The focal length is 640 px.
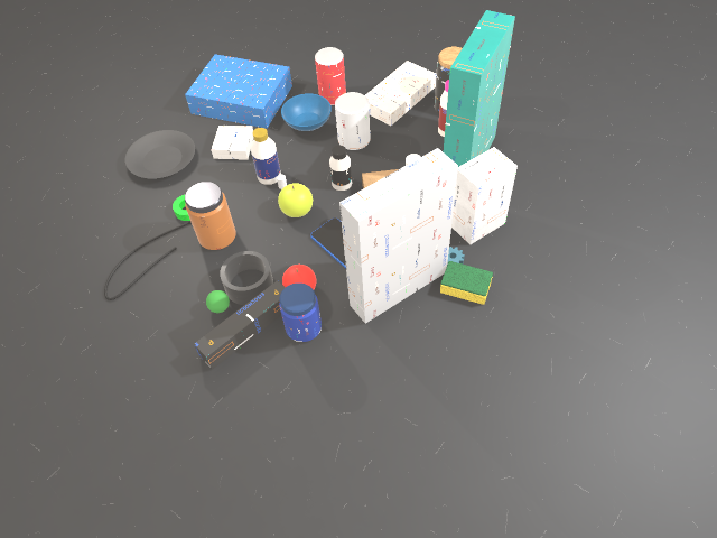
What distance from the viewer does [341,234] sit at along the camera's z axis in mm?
1301

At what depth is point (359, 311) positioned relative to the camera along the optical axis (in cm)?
117.6

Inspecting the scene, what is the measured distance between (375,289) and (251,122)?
0.62 meters

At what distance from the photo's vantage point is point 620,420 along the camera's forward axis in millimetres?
1051

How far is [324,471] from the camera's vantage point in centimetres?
102.3

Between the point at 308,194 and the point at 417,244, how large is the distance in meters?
0.31

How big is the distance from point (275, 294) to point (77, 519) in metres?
0.48

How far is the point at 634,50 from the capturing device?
1.63m

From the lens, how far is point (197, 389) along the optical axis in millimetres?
1119

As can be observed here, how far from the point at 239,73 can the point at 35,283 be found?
0.67 m

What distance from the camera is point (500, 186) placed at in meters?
1.19

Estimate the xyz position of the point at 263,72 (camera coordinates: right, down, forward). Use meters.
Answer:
(-0.228, -0.474, 1.548)

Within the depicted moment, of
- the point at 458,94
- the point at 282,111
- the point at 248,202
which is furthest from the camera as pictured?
the point at 282,111

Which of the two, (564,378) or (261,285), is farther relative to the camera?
(261,285)

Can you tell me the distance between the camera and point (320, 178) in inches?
55.48

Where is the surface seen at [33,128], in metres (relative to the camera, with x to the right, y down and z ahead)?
(-0.787, -0.340, 1.554)

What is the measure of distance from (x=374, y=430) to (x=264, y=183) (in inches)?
24.21

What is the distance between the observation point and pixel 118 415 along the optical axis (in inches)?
43.18

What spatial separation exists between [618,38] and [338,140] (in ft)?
2.64

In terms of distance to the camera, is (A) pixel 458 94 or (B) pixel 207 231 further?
(B) pixel 207 231

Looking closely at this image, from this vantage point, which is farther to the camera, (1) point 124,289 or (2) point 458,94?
(1) point 124,289

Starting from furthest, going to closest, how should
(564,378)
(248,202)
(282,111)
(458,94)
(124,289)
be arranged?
1. (282,111)
2. (248,202)
3. (124,289)
4. (458,94)
5. (564,378)

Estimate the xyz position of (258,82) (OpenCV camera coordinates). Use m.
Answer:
(-0.238, -0.443, 1.525)
